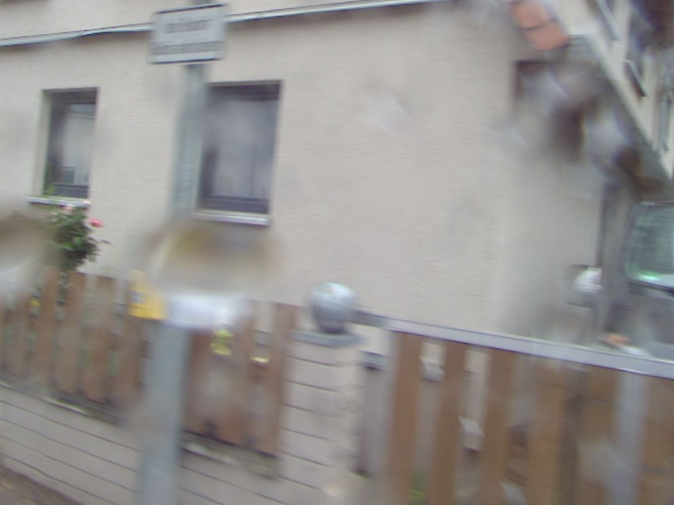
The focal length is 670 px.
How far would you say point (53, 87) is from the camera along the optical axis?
6067 mm

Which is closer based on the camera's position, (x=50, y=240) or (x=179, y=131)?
(x=50, y=240)

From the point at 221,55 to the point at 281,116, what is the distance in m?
2.29

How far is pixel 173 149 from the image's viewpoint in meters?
5.32

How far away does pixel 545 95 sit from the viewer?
4.51m

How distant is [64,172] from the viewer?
6.34m

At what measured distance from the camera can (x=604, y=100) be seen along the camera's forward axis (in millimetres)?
4404

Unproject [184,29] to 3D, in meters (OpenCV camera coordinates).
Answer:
(-0.59, -0.83, 2.58)

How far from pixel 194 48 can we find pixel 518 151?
2245 millimetres

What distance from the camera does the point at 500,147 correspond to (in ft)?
12.9

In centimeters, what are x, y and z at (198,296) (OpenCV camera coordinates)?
(-59, 18, 281)

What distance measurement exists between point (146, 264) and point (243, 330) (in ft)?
3.65

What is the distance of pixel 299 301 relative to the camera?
4623 millimetres

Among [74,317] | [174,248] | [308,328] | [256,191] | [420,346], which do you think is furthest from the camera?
[256,191]

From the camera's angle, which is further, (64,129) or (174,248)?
(64,129)

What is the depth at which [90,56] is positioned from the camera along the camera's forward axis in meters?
5.84

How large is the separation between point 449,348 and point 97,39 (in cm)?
406

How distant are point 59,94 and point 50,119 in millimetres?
257

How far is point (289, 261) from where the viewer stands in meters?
4.69

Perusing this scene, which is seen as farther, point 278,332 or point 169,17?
point 278,332

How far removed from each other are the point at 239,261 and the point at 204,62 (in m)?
2.54

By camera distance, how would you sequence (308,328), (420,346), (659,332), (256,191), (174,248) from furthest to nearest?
(256,191), (174,248), (308,328), (420,346), (659,332)

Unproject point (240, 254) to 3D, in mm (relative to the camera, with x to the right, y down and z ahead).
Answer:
(-712, 12, 4908)
